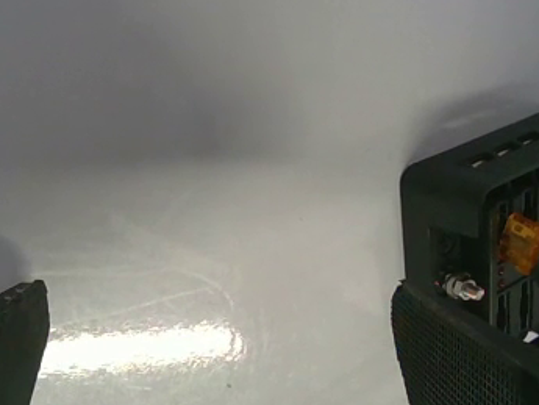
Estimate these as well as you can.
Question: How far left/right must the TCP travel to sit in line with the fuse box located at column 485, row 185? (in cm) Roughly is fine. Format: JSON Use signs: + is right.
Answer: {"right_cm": 9}

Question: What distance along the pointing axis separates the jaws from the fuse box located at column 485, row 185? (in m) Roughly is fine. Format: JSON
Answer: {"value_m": 0.04}

